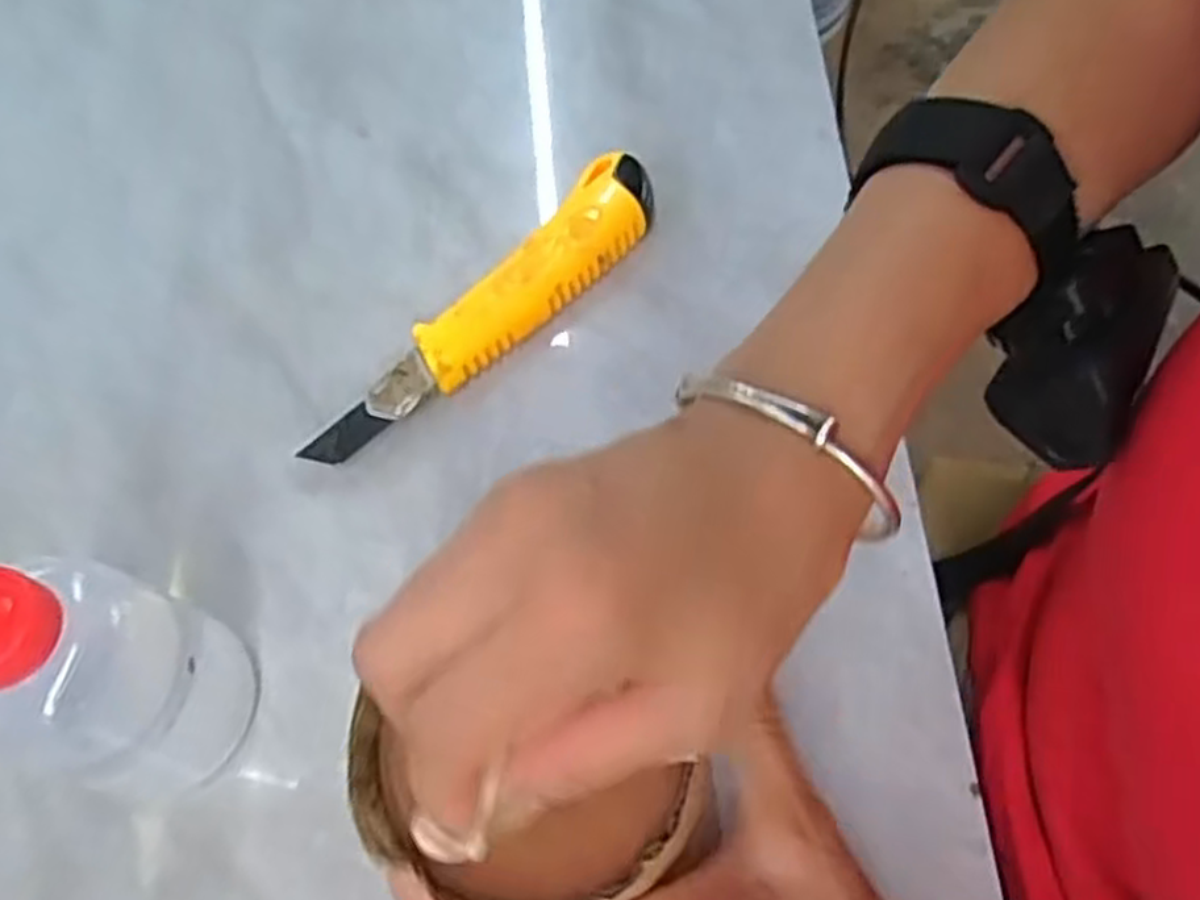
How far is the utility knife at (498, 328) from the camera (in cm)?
42.7
